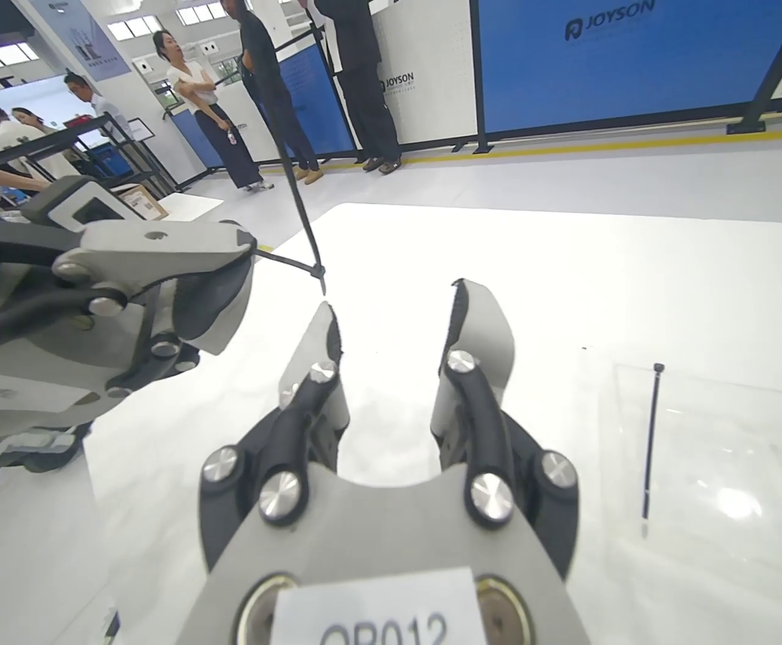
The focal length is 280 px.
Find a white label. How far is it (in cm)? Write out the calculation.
Location: (432, 608)
Edge pixels: (276, 606), (478, 606)
Span in pixels = 478 − 276 = 202 px
Physical span ≈ 3.2 cm
Distance from the camera = focal length × physical span / span in pixels = 280 × 3.2 / 202 = 4.4 cm
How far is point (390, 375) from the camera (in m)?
0.283
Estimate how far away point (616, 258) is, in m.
0.306
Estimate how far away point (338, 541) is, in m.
0.051
